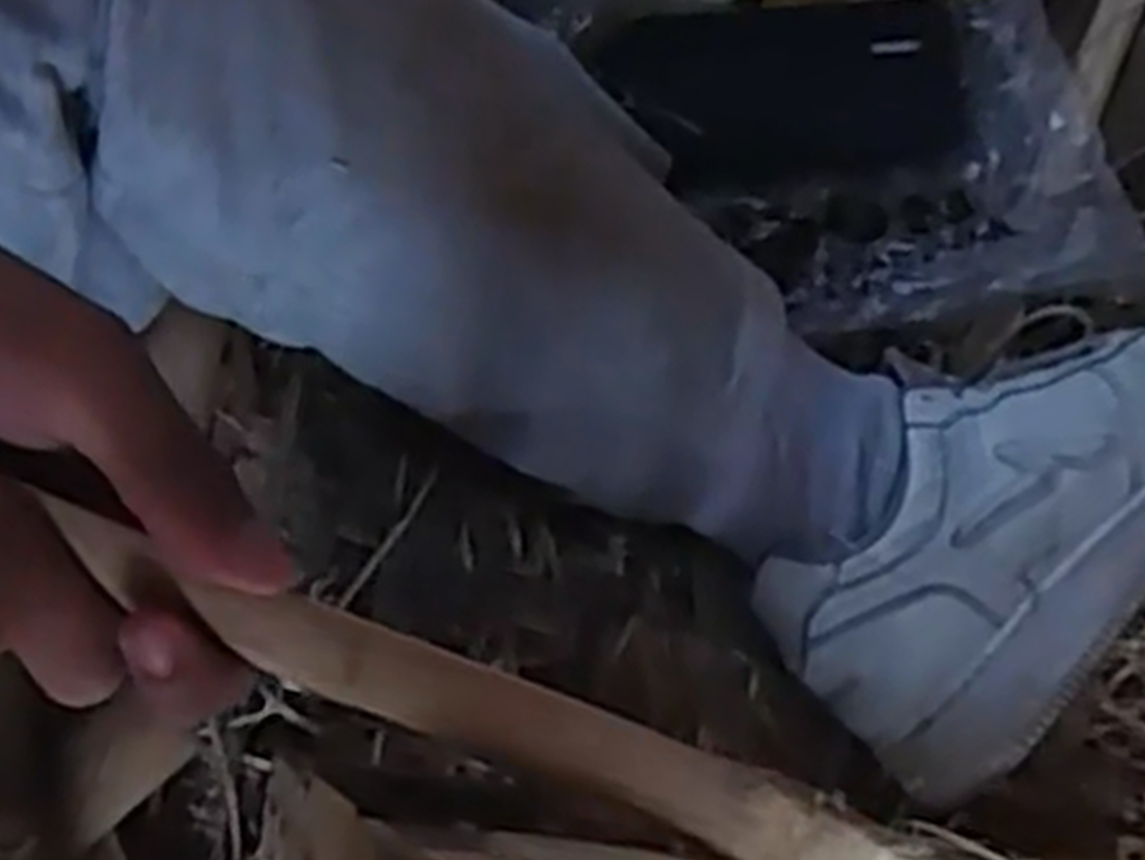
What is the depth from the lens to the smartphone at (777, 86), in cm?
73.0
